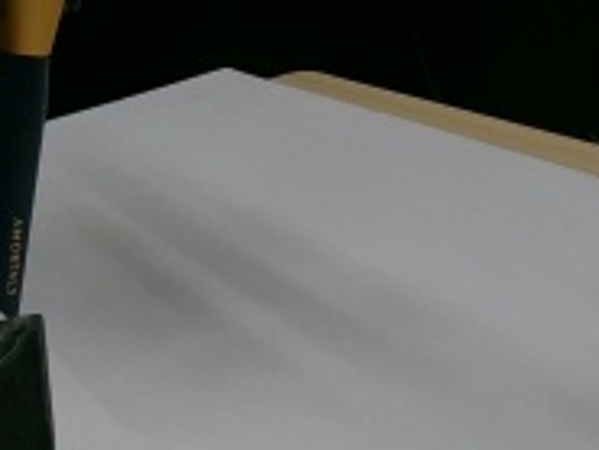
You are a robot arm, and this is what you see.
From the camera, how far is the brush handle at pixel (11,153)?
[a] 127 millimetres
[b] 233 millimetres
b

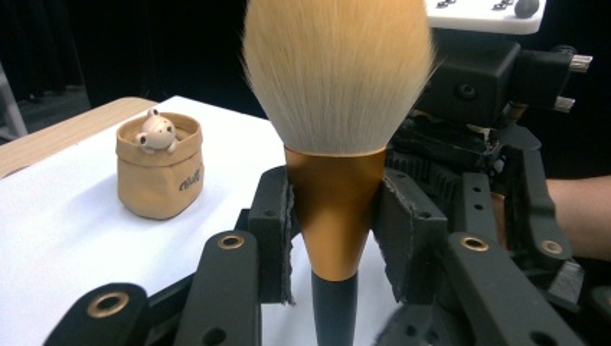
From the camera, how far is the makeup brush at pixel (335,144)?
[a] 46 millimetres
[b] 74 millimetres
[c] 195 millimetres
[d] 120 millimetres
b

